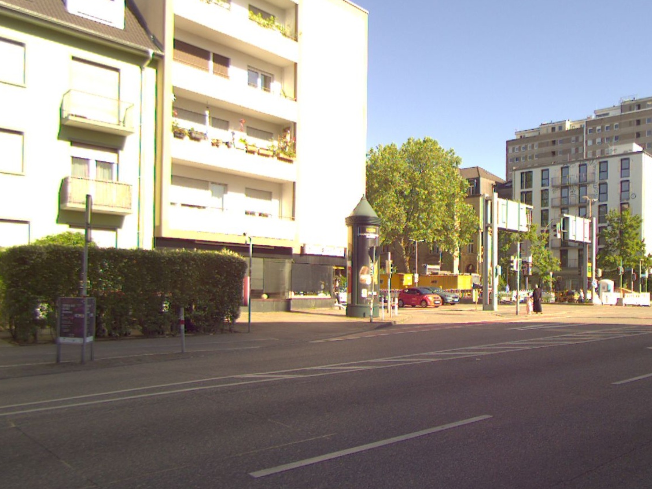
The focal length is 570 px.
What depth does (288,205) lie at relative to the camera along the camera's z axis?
94.0 feet

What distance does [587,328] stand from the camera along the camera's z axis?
16042mm

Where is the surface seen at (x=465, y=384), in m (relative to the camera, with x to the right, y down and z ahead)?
(1.94, 1.87, 7.64)

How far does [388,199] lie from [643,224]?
33064mm

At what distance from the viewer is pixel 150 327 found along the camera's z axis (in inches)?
663

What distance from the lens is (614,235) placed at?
65267mm

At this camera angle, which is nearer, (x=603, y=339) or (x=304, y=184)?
(x=603, y=339)

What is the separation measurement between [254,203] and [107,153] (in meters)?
7.10

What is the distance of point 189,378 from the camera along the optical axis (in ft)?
27.4

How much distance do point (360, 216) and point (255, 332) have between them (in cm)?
984

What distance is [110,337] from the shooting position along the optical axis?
15.7 metres

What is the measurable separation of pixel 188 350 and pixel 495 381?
25.4 ft

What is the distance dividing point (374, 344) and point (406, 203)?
6079 cm

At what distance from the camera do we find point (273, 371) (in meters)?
8.91

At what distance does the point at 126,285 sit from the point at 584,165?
2778 inches

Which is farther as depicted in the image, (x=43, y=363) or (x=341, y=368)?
(x=43, y=363)

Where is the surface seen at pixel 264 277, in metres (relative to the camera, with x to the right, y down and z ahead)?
(-3.01, 1.63, 29.54)

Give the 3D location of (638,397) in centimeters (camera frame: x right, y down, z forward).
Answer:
(389, 183, 656)

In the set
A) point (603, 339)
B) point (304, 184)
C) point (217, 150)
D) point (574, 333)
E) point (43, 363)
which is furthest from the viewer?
point (304, 184)

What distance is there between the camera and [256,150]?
2720cm

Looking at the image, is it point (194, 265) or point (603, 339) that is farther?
point (194, 265)

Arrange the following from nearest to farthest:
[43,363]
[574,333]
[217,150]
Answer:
[43,363], [574,333], [217,150]

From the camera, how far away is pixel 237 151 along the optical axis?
26398 millimetres
